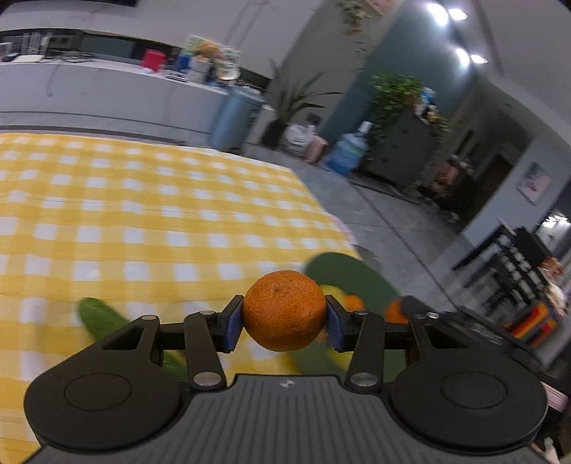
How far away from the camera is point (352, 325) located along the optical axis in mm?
109

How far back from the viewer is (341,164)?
239.7 centimetres

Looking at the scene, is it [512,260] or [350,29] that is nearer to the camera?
[350,29]

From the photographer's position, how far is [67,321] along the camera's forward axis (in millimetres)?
175

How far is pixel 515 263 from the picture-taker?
1935 mm

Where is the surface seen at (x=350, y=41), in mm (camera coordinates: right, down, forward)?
(533, -1663, 1772)

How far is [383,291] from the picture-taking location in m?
0.36

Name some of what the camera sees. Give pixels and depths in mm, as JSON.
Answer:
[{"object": "checked cloth", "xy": [142, 221], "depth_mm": 317}, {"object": "mandarin", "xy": [284, 309], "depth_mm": 122}]

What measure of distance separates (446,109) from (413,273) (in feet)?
8.96

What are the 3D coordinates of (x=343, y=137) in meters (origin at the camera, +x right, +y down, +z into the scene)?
(0.527, -0.938, 2.337)

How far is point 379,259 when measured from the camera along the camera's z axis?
159.1 cm

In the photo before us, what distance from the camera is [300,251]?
0.45m

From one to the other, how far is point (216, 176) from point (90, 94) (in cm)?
128.5

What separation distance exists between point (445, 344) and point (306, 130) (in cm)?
222.8

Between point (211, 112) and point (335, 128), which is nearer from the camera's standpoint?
point (211, 112)

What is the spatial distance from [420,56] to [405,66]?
0.914 ft

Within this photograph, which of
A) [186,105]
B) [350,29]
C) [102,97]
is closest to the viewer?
[102,97]

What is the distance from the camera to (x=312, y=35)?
1626 millimetres
